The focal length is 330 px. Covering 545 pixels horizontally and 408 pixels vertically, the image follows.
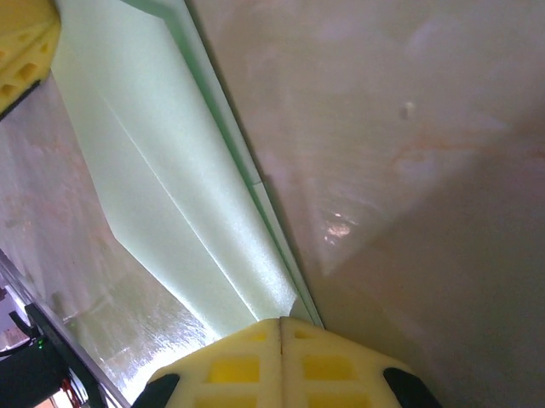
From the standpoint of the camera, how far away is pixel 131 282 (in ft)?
0.544

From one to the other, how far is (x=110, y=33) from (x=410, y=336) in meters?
0.119

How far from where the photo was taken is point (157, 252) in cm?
13.3

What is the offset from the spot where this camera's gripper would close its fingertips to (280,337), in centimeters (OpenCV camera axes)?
(0.0, -0.5, -1.5)

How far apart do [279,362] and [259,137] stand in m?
0.049

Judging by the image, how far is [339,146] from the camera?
0.214 feet

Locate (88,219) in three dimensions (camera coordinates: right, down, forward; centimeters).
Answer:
(-10.1, 0.8, 17.8)

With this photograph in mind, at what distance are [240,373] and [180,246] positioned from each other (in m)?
0.058

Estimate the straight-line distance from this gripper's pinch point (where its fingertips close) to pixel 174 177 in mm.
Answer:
58

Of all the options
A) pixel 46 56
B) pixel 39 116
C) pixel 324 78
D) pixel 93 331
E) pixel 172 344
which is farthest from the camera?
pixel 93 331

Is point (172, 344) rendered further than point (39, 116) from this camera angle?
No

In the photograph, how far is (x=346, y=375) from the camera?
0.070m

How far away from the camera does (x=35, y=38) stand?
0.119m

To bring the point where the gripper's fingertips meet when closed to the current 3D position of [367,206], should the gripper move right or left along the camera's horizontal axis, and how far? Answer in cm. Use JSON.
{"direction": "right", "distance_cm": 1.6}

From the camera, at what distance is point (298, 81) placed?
0.067m

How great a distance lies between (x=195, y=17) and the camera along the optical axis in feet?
0.261

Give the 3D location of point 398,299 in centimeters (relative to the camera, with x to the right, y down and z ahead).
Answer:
(2.5, 1.9, 6.7)

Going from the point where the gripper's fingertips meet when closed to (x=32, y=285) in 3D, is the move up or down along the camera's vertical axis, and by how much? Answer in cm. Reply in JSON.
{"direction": "down", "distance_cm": 5.9}

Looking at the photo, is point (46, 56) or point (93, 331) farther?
point (93, 331)

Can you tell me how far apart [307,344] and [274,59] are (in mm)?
63

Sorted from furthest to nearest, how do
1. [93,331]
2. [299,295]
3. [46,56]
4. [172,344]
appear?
[93,331] → [172,344] → [46,56] → [299,295]

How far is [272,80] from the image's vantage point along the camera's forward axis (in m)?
0.071

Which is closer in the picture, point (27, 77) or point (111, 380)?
point (27, 77)

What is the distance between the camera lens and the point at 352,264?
72 millimetres

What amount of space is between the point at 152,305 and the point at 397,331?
12.3 cm

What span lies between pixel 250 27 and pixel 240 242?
0.176ft

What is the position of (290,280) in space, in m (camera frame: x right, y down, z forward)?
(0.004, 0.019, 0.084)
